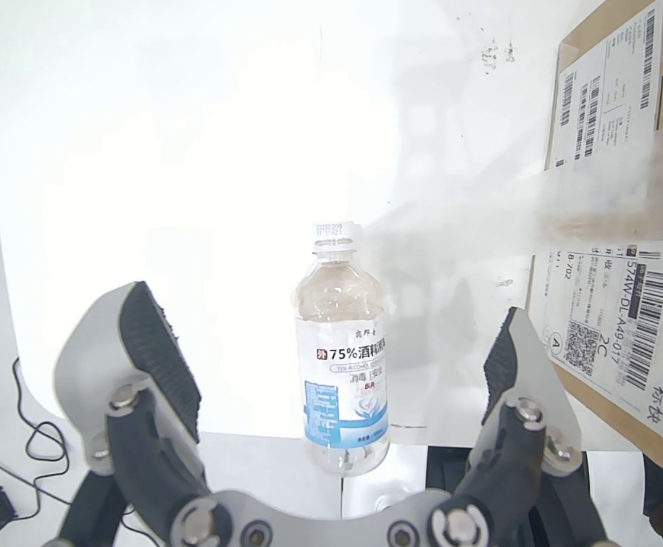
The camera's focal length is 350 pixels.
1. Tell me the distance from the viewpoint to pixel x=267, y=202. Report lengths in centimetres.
27.6 cm
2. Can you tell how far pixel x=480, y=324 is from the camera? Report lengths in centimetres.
28.1 cm
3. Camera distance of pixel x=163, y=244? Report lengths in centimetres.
28.4 cm
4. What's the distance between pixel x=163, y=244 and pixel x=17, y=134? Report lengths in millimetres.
150 mm
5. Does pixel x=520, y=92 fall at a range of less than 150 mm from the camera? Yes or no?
No
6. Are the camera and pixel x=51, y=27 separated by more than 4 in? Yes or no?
Yes
